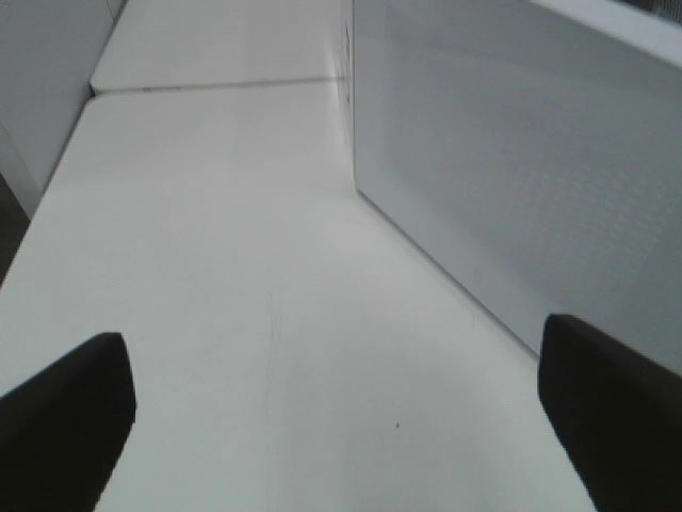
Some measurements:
Find out if the spot at pixel column 128, row 228 is farther than 110 cm from the camera
True or false? -> false
Camera distance of the spot at pixel column 566, row 373, in cm? -> approximately 11.0 cm
how far apart the spot at pixel column 79, row 73 and the spot at pixel column 285, row 490
(in cm) -> approximately 61.4 cm
Out of the spot at pixel column 285, row 490 and the spot at pixel column 93, row 47, which one is the farther away? -> the spot at pixel column 93, row 47
Quick one: depth of the spot at pixel column 402, row 405, in cm? -> approximately 40.0 cm
Camera-wise, the spot at pixel column 79, row 73 or the spot at pixel column 604, row 70, which is closer? -> the spot at pixel column 604, row 70
